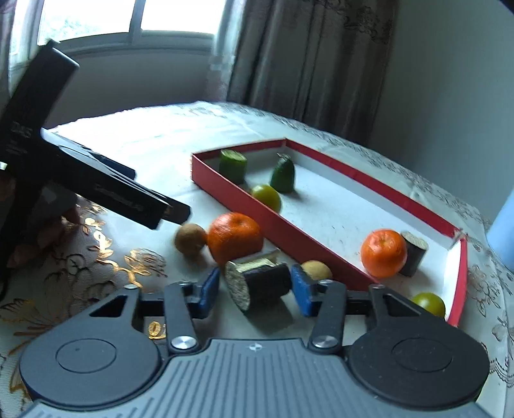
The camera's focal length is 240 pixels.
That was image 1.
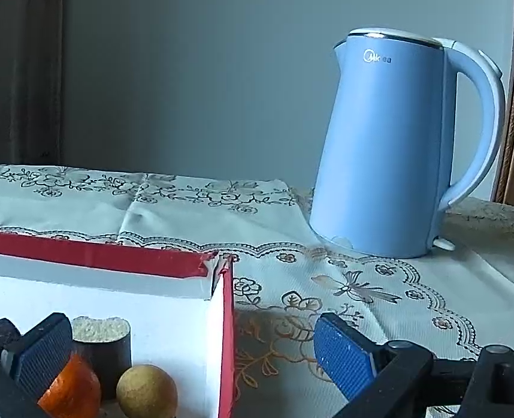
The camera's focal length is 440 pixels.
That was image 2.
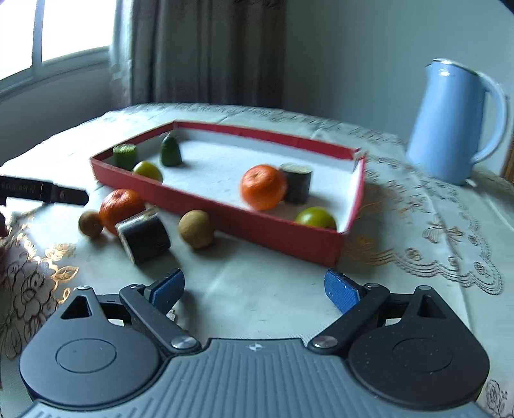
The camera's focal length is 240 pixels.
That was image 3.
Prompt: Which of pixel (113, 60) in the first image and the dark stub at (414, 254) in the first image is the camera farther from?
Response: It's pixel (113, 60) in the first image.

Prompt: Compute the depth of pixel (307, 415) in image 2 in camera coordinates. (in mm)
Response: 219 millimetres from the camera.

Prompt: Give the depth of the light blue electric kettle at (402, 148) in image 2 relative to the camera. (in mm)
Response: Depth: 430 millimetres.

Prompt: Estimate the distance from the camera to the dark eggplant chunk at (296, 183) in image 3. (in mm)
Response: I'd say 233 millimetres.

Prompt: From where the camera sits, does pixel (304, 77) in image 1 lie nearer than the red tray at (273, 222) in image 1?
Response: no

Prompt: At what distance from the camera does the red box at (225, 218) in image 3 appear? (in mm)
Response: I'd say 189 millimetres.

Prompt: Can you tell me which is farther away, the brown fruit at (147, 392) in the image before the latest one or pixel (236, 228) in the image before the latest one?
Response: Pixel (236, 228) in the image before the latest one is the more distant one.

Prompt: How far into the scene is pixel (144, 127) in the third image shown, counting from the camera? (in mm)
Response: Pixel (144, 127) in the third image shown sits about 482 millimetres away.

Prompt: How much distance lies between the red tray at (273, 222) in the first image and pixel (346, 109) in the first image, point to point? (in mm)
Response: Estimated: 1171 millimetres.

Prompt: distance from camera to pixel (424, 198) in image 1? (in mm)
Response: Approximately 387 millimetres.

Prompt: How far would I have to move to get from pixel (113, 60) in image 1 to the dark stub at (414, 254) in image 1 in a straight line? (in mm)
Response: About 1106 millimetres.

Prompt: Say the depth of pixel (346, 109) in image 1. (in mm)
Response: Estimated at 1117 millimetres.

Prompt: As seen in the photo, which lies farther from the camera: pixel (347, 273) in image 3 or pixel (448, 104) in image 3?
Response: Pixel (448, 104) in image 3 is the more distant one.

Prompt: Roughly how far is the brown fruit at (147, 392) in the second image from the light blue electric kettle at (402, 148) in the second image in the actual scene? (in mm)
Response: Just about 343 millimetres.

